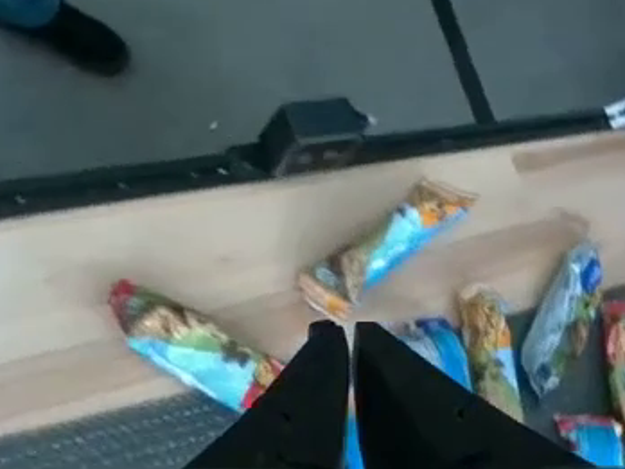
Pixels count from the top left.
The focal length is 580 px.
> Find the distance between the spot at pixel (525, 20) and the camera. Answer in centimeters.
approximately 175.3 cm
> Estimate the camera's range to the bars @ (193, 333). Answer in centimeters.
approximately 29.1 cm
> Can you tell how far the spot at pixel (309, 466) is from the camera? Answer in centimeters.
approximately 5.8 cm
